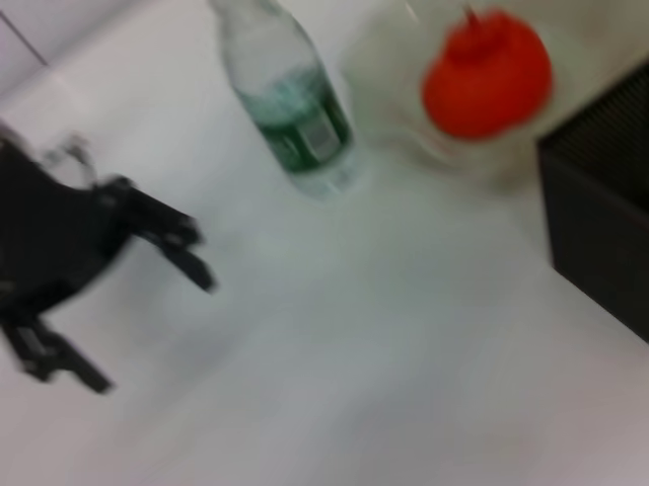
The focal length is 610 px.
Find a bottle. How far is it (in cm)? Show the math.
Position in the image: (278, 76)
Edge pixels: (246, 110), (324, 71)
Size in pixels = sqrt((324 - 246)^2 + (110 - 71)^2) = 87 px
True size: about 5.5 cm
Depth = focal length * true size / size in pixels = 610 * 5.5 / 87 = 38.6 cm
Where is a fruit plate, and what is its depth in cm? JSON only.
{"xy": [595, 39], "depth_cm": 42.2}
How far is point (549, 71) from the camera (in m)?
0.401
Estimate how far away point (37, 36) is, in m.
0.754
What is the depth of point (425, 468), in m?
0.312
